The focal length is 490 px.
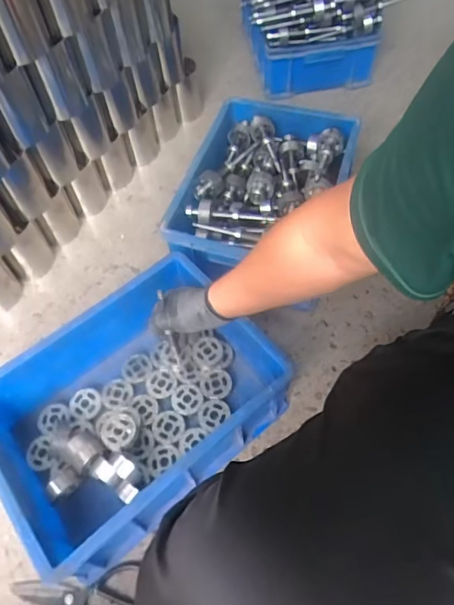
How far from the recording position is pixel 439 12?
1.48m

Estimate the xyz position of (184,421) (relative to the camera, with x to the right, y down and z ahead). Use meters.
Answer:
(-0.068, 0.188, 0.808)

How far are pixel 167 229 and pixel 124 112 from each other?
1.052ft

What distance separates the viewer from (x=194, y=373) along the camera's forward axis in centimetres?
84.9

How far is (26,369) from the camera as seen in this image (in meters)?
0.77

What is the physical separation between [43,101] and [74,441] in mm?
551

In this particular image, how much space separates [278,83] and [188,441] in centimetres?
87.4

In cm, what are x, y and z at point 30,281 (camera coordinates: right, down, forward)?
(-39.4, -4.3, 99.4)

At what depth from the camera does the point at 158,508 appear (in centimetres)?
74.5

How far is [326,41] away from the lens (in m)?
1.10

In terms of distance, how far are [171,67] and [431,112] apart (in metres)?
0.93

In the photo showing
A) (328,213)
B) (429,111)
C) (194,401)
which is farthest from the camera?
(194,401)

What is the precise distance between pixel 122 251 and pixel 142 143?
0.881 feet

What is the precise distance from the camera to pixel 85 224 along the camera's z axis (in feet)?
3.46

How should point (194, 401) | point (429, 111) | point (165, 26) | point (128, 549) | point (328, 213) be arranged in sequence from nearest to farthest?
1. point (429, 111)
2. point (328, 213)
3. point (128, 549)
4. point (194, 401)
5. point (165, 26)

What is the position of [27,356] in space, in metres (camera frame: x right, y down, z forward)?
(-0.299, 0.079, 0.751)

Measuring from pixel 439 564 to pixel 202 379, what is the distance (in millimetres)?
595

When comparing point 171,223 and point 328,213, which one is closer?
point 328,213

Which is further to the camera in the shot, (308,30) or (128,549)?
(308,30)

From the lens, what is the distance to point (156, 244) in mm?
1021

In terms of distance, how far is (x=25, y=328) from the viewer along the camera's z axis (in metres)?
0.95

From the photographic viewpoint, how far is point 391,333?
0.87 metres
